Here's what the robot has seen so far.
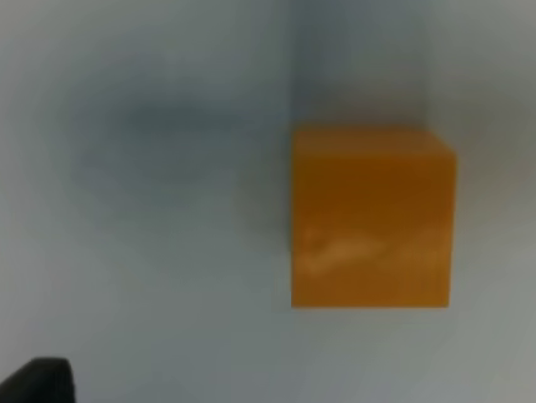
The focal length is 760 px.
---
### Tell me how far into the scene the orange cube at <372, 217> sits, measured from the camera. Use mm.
182

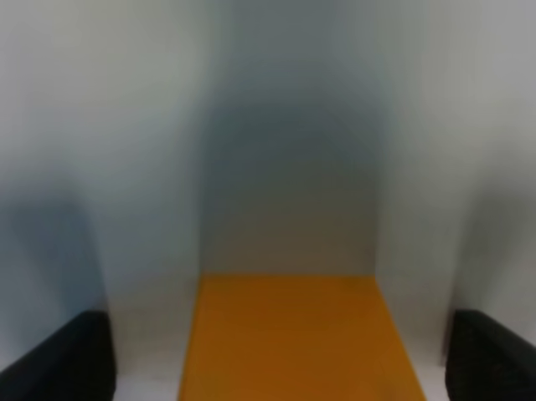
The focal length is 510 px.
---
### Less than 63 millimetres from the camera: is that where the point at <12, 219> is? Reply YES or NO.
NO

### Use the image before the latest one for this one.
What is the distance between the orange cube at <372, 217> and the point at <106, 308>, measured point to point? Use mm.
90

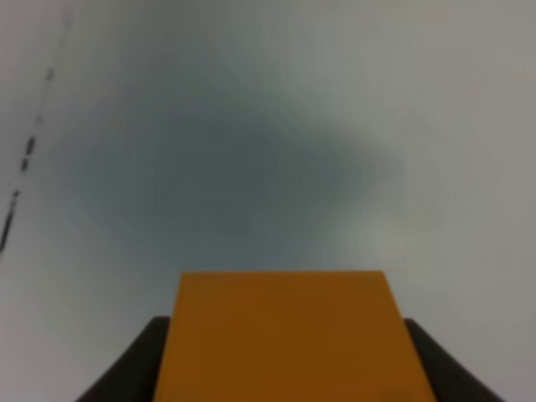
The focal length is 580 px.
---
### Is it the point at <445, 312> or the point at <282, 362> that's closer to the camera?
point at <282, 362>

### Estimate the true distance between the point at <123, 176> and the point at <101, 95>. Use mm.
29

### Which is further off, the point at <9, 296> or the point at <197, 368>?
point at <9, 296>

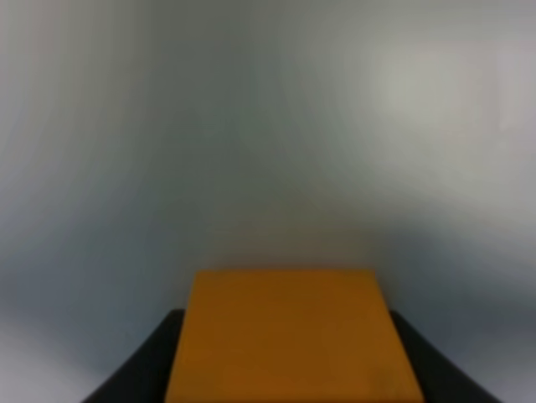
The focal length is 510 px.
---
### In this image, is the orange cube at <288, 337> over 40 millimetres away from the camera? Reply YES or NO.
YES

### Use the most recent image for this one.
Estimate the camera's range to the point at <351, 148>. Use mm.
110

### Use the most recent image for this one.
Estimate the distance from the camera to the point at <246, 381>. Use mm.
85

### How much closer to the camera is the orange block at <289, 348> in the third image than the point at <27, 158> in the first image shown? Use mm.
124

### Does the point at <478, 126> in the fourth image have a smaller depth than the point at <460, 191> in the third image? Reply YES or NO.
YES

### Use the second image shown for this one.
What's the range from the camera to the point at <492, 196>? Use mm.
115

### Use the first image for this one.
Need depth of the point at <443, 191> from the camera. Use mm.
180

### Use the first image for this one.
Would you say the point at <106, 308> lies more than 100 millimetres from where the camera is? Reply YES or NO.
YES

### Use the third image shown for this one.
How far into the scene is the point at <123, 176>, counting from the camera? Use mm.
209

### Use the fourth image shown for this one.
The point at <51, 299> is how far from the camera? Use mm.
131

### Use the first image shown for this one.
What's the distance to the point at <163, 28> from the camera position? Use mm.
210

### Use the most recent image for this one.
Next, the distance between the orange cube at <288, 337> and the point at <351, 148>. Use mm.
42

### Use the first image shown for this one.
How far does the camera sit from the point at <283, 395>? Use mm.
234

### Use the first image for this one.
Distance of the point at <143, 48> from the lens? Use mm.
211

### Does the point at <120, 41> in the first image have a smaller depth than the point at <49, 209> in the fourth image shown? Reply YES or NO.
NO

